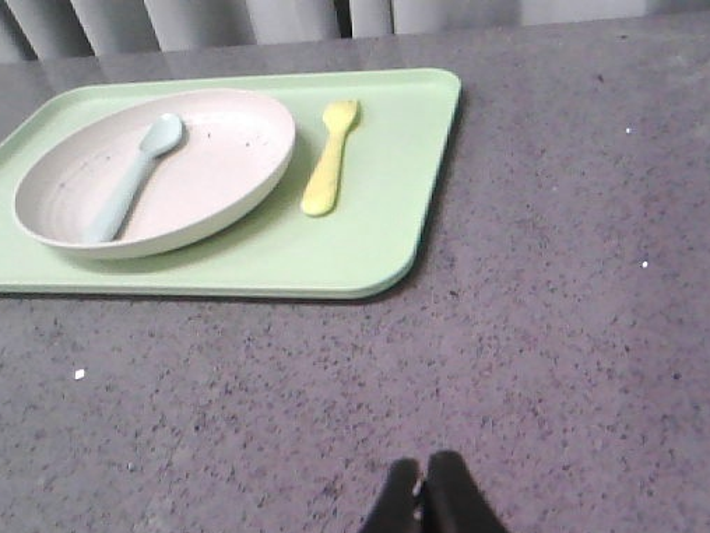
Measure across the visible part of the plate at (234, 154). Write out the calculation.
Real size ~ 19.1 cm
Opposite edges: (20, 229), (293, 124)
Apparent size = sqrt((293 - 20)**2 + (229 - 124)**2) = 292 px
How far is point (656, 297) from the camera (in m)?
0.363
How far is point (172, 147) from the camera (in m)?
0.534
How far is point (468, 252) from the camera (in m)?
0.412
